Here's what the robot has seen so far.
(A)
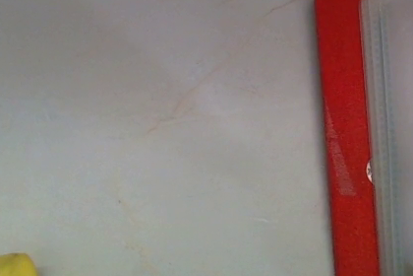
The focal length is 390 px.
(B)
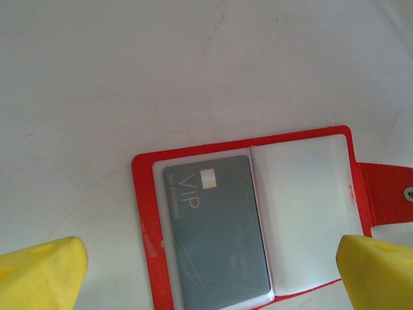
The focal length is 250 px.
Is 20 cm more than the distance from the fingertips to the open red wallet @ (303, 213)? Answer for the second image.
Yes
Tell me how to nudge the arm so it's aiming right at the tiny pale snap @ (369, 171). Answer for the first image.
The offset is 3.8 cm right and 1.6 cm up.
